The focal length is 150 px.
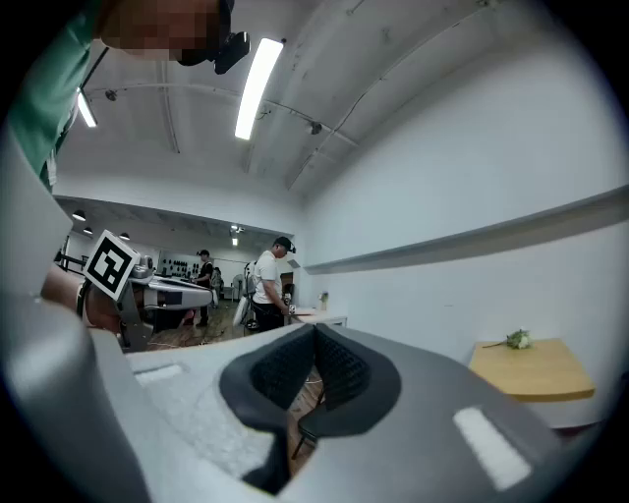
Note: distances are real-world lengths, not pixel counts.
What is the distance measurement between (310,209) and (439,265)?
2476 millimetres

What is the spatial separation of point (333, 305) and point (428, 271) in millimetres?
1398

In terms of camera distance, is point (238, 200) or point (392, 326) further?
point (238, 200)

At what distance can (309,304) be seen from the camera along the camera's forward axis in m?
2.72

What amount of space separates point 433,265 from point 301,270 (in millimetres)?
2288

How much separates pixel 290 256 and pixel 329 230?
3.863ft

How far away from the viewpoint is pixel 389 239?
133.0 cm

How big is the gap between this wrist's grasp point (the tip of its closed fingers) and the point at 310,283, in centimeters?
279.1

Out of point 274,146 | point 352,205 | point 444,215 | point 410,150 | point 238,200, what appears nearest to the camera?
point 444,215

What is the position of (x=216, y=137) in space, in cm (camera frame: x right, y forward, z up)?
(-173.1, 192.6, 199.1)

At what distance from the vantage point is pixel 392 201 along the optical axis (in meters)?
1.35

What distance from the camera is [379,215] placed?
4.821 feet

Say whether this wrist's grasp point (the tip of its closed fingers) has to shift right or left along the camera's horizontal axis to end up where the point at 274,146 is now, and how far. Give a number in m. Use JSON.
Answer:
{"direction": "left", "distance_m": 0.699}

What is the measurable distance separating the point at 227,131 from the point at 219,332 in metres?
3.89

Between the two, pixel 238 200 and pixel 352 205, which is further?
pixel 238 200

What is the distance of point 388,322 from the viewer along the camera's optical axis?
1313 millimetres

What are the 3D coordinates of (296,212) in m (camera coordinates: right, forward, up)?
(-0.421, 3.168, 0.830)

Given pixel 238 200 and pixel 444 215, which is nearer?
pixel 444 215

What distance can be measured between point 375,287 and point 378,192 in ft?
3.48

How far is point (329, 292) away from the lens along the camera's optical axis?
7.384 ft

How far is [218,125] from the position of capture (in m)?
1.71

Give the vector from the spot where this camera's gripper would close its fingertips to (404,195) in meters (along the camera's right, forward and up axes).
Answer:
(0.849, 1.131, 0.571)

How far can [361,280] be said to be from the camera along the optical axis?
5.740ft

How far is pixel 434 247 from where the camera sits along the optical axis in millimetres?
1062

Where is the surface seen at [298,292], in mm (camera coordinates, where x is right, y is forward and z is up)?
(-341, 2850, -825)

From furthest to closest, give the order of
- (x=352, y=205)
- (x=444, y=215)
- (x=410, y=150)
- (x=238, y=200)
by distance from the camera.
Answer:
(x=238, y=200)
(x=352, y=205)
(x=410, y=150)
(x=444, y=215)

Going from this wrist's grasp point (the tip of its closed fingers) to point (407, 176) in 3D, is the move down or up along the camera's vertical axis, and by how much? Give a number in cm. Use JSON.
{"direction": "up", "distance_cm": 77.1}
